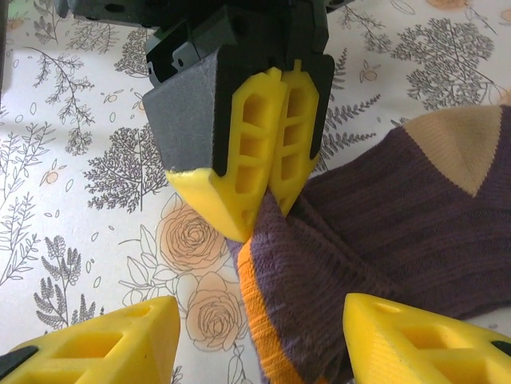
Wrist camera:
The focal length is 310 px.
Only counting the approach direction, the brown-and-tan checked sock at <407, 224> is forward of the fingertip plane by 0.052 metres.
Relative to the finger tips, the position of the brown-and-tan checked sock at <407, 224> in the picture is higher.
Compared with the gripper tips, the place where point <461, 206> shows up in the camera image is higher.
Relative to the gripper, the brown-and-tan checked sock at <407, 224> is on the right.
